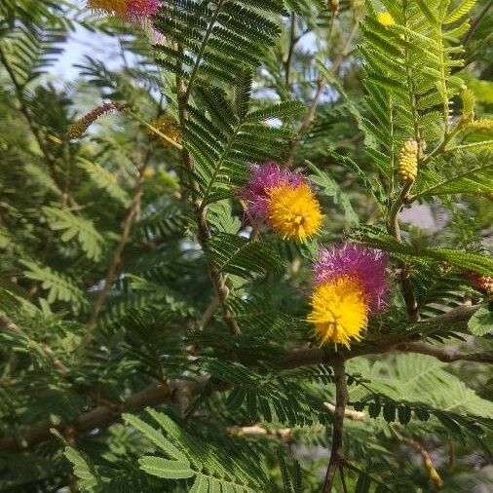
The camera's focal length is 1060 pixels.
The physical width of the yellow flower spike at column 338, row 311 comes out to 2.6 centimeters.
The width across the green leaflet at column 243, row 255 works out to 1.6 centimeters.
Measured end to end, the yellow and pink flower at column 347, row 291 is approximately 4.0 centimeters.
